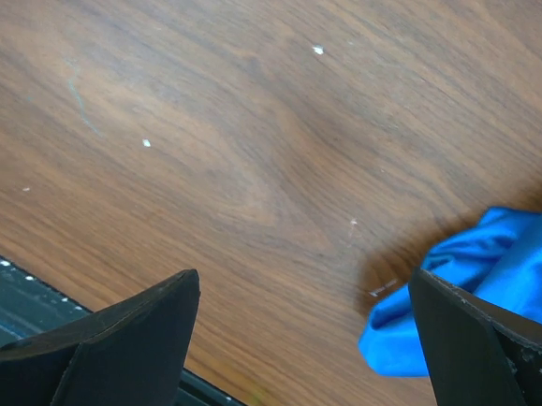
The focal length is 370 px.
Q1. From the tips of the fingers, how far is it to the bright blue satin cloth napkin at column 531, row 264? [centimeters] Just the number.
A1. 16.7

